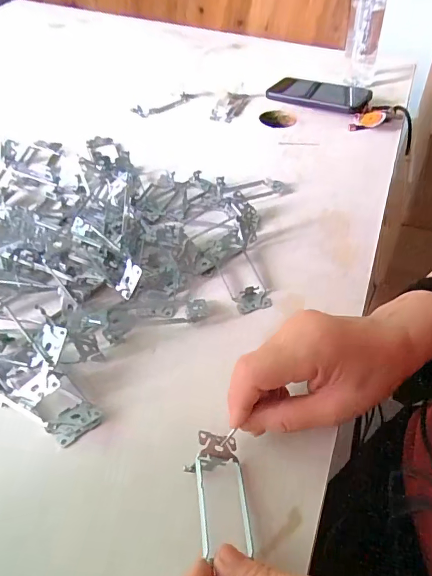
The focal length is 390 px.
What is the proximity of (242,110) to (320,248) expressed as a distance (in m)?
0.328

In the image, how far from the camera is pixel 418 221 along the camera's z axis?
0.910m

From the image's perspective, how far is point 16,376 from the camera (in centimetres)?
35.0

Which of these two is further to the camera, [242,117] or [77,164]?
[242,117]

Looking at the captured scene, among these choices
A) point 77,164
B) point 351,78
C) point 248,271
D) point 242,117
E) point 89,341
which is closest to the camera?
point 89,341

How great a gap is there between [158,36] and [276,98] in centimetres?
38.8

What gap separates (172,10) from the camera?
4.843ft

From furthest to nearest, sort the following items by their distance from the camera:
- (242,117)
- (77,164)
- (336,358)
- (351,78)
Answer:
(351,78) → (242,117) → (77,164) → (336,358)

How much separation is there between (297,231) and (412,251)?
622 millimetres

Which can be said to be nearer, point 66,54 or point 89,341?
point 89,341

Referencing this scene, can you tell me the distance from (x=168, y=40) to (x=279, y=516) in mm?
970

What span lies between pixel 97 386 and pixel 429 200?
33.34 inches

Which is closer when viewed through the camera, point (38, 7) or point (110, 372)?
point (110, 372)

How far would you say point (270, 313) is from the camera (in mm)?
381

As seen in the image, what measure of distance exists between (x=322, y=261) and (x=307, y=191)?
0.422 ft

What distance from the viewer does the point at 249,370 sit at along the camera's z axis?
0.236 metres

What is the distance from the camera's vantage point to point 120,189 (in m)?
0.482

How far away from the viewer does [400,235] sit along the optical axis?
0.941m

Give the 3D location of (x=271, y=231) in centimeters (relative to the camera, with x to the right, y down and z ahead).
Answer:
(7.0, -5.8, 46.9)

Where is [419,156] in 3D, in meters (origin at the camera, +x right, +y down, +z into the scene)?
(0.448, -0.276, 0.848)

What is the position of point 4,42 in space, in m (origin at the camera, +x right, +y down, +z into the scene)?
(-0.369, -0.433, 0.925)

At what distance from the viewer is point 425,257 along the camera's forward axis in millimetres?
946

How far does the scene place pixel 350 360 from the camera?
0.239 meters
